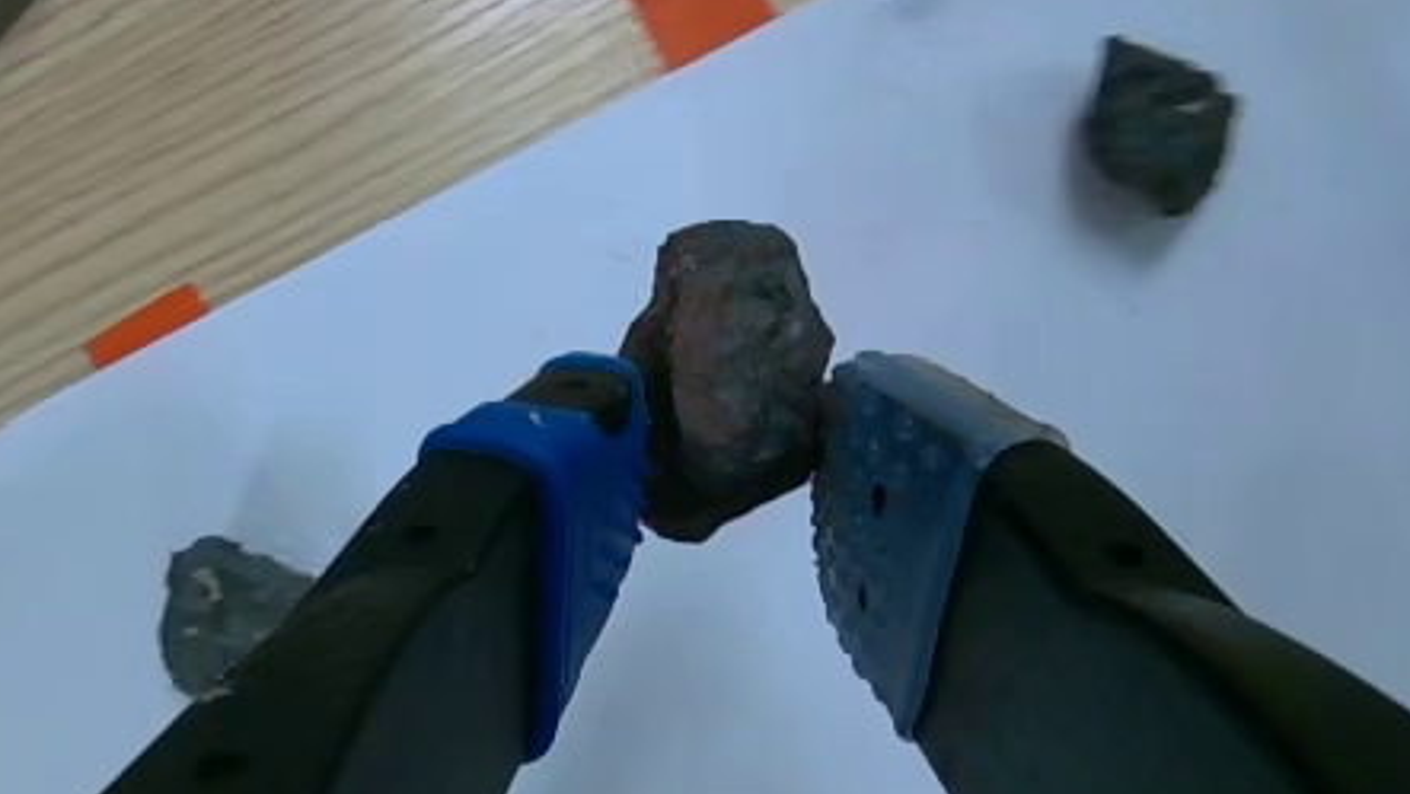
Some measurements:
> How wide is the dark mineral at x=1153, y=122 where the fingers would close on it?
0.8 inches.
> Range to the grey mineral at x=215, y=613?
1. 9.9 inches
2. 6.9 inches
2.
